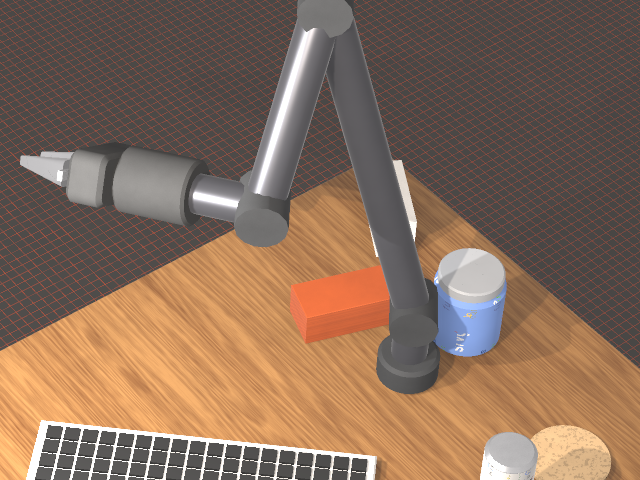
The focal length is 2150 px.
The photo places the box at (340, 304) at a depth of 2.38 metres.
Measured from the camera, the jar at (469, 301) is 2.32 metres away.
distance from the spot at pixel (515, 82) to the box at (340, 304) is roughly 1.48 metres
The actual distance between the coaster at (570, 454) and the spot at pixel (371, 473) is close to 0.22 metres.
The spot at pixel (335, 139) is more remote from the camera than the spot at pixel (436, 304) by 1.36 metres.
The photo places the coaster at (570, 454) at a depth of 2.29 metres.
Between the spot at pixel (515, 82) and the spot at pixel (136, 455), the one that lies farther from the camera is the spot at pixel (515, 82).
